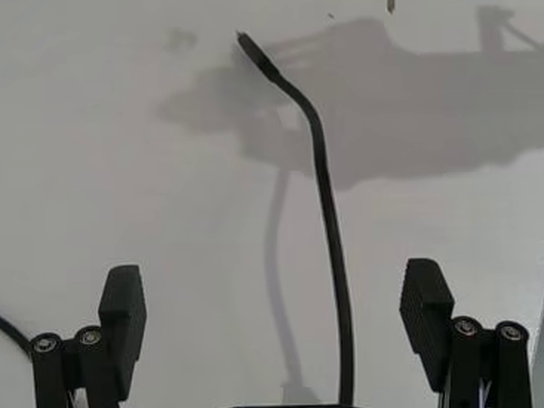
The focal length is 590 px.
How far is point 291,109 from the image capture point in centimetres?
32.4

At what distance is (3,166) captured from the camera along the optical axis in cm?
31.6

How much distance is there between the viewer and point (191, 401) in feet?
0.827

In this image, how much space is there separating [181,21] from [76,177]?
120 millimetres

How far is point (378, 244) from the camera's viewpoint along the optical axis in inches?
11.03

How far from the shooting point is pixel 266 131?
31.6cm

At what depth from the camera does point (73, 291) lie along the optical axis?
279 millimetres

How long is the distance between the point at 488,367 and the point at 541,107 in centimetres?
21.0

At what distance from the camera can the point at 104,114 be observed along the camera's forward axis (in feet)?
1.076

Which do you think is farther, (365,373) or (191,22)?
(191,22)

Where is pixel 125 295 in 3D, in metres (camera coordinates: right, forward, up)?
(-0.039, 0.154, -0.025)

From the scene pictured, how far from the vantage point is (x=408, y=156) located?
0.302 m

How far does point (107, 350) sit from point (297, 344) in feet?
0.431

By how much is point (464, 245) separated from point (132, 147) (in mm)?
177

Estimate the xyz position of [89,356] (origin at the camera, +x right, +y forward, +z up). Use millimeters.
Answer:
(-45, 141, -38)

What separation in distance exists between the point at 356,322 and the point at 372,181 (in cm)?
7.4

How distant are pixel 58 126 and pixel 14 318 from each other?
0.363 ft

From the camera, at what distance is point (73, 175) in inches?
12.19

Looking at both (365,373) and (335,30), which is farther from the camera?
(335,30)

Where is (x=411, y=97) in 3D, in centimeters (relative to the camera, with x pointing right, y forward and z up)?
(7.5, 32.0, 5.7)
